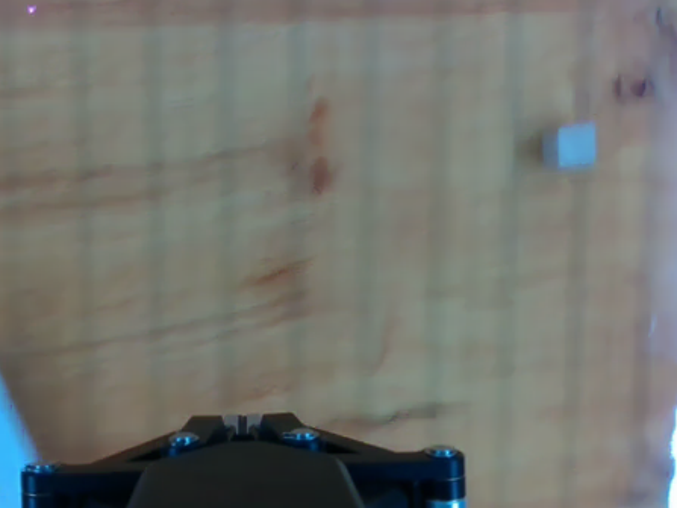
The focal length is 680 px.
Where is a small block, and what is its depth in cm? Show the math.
Pixel: (570, 141)
Endpoints: (569, 126), (569, 169)
Size in pixels = 169 - 126 = 43 px
Physical size ≈ 2.3 cm
Distance from the camera = focal length × physical size / size in pixels = 680 × 2.3 / 43 = 36.4 cm
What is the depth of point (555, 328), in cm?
39.6
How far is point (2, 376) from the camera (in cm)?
39.4
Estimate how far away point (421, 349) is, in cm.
39.6
